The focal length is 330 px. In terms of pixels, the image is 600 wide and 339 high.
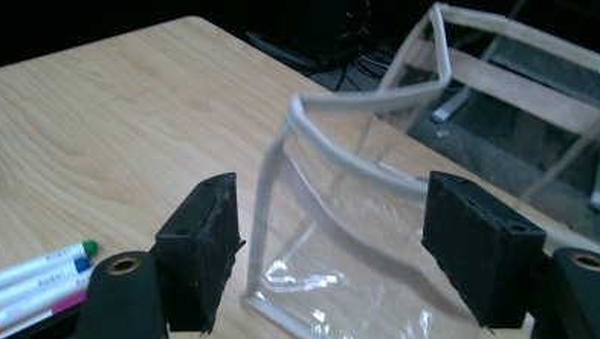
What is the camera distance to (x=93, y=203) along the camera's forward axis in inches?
13.34

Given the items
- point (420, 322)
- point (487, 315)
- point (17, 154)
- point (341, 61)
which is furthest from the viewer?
point (341, 61)

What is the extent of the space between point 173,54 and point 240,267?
39.6 centimetres

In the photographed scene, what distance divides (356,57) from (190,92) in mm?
1591

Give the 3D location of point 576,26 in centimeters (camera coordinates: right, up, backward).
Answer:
(124.8, 64.5, -147.9)

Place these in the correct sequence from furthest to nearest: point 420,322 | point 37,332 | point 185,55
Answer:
1. point 185,55
2. point 420,322
3. point 37,332

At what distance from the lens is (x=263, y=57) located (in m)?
0.58

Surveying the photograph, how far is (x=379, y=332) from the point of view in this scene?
11.47 inches

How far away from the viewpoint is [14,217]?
317 mm

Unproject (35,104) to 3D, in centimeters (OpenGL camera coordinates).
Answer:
(-33.4, 8.2, -42.0)

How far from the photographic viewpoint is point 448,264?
3.36 inches

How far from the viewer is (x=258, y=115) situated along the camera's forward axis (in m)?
0.47

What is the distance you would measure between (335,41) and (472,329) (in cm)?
155.8

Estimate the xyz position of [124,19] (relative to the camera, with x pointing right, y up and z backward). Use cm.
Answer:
(-76.2, 65.4, -144.2)

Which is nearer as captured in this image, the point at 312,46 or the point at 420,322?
the point at 420,322

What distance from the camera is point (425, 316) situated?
11.91 inches

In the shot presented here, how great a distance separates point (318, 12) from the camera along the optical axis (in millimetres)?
1584

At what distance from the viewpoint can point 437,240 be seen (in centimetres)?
9.1

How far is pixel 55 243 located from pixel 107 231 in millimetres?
43

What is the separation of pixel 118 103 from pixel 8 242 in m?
0.21

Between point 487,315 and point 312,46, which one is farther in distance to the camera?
point 312,46

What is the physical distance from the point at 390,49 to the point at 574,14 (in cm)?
89.3

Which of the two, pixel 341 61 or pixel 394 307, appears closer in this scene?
pixel 394 307
